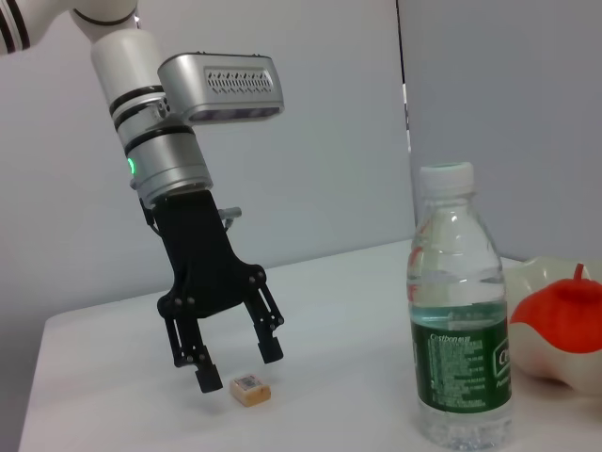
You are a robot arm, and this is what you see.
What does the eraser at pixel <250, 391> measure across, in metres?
Looks like 0.028 metres.
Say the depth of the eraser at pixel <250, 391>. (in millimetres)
It's about 450 millimetres away.
